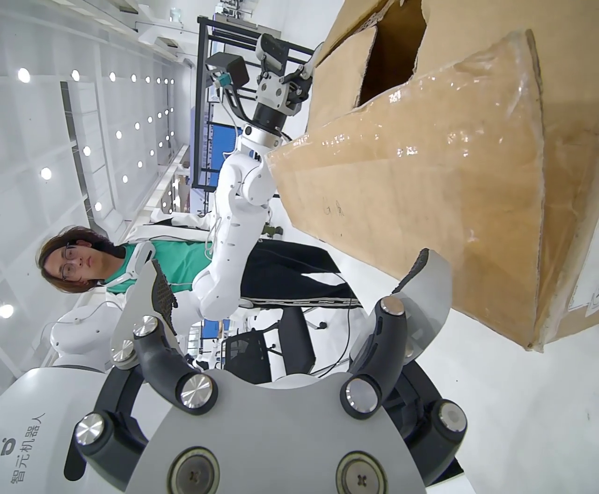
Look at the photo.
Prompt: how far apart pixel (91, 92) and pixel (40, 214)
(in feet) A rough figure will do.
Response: 8 ft

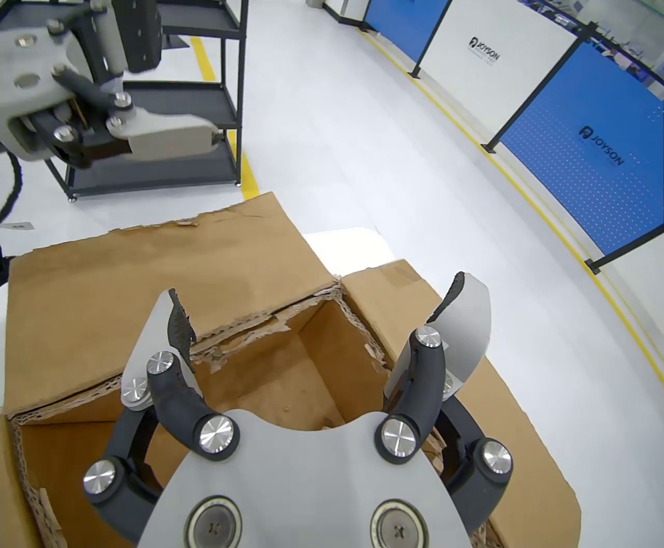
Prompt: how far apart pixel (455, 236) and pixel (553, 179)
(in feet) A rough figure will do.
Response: 5 ft

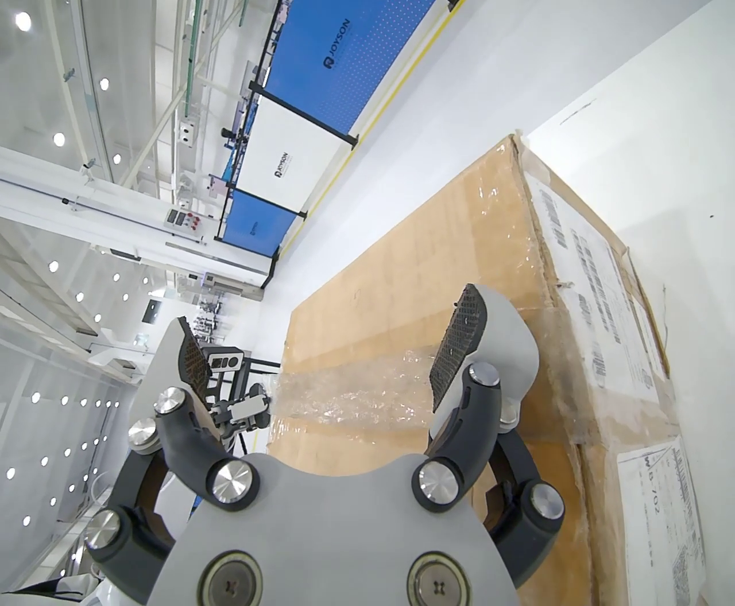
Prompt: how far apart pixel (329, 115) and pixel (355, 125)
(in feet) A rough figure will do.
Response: 1 ft

